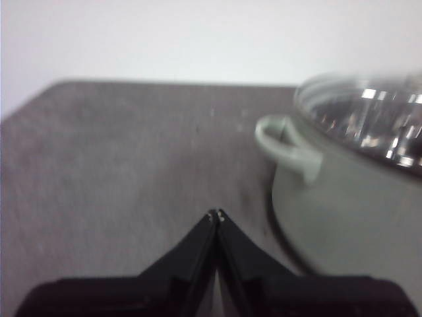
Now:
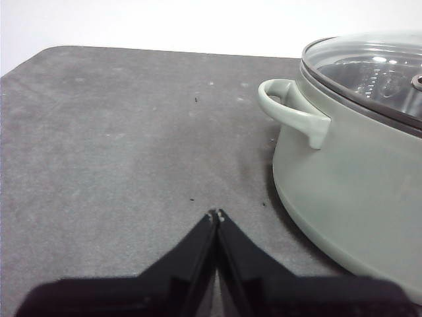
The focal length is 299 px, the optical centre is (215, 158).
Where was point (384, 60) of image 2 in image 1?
[373, 97]
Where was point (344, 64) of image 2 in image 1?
[335, 103]
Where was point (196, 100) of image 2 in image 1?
[197, 129]
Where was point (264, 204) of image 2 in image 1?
[263, 231]
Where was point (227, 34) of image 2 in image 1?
[227, 65]
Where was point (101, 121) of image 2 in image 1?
[107, 152]
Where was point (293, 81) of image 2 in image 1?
[289, 118]
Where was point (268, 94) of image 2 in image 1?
[265, 130]
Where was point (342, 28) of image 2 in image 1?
[336, 59]
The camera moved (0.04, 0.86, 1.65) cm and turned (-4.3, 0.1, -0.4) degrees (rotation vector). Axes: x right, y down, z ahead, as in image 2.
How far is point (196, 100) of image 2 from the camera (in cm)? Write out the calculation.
Match in image 1: (197, 129)
Lens distortion: small
Corrected for the turn = (197, 129) rotated by (4.3, -0.1, 0.4) degrees = (197, 106)
Parallax in y = 106 - 100 = 6 px, too small to triangulate
Depth by eye ≈ 50.1 cm
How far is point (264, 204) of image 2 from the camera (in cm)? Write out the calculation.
Match in image 1: (263, 231)
Lens distortion: small
Corrected for the turn = (263, 231) rotated by (4.3, -0.1, 0.4) degrees = (261, 208)
Parallax in y = 208 - 204 = 4 px, too small to triangulate
Depth by eye ≈ 30.3 cm
